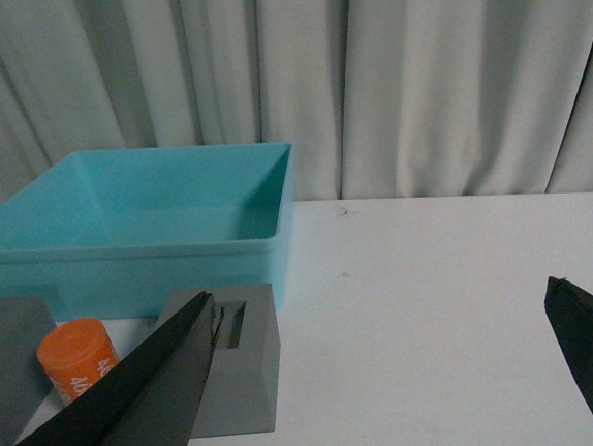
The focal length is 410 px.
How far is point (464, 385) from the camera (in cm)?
36.1
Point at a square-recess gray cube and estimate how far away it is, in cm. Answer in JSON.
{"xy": [26, 321], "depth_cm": 33.3}
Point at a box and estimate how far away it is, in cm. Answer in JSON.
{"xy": [120, 228], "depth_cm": 58.5}
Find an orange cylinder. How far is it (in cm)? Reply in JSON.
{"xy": [76, 353], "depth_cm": 30.0}
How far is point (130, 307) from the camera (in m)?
0.425
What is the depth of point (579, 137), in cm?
57.2
